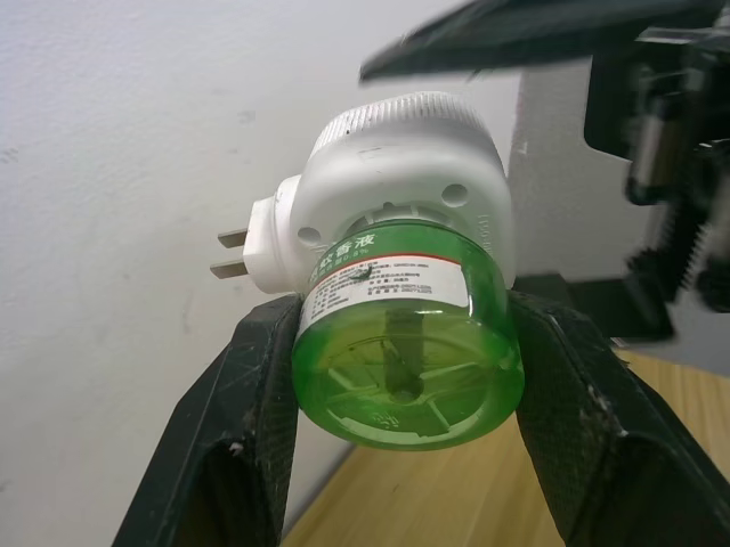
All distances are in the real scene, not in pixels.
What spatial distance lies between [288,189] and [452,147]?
4.1 cm

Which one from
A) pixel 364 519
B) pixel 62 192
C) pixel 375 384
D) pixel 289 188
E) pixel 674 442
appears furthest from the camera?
pixel 364 519

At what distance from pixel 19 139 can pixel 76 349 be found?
0.317 feet

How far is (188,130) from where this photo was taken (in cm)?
24.9

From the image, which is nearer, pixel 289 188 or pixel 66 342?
pixel 289 188

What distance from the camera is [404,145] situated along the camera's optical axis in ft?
0.31

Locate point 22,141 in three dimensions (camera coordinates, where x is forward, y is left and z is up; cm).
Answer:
(18.2, 14.0, 5.3)

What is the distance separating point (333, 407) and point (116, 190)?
0.626 ft

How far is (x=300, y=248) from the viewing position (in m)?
0.10

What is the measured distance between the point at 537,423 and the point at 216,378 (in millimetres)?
54

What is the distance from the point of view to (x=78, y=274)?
210 millimetres

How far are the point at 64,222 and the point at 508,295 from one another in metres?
0.20

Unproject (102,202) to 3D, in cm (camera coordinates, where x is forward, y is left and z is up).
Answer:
(21.5, 12.6, 3.3)

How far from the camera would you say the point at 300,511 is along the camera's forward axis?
317 mm

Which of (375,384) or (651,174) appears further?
(651,174)

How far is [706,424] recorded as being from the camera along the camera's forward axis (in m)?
0.36

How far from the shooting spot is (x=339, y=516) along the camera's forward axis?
30.5cm

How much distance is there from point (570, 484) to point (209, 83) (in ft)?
0.86

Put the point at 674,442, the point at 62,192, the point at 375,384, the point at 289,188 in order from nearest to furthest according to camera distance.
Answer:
the point at 674,442 → the point at 375,384 → the point at 289,188 → the point at 62,192

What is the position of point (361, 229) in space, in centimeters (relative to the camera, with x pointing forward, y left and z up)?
(9.0, 0.1, 0.8)

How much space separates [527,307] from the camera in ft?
0.27

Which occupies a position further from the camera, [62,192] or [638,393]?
[62,192]

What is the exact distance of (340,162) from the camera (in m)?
0.10
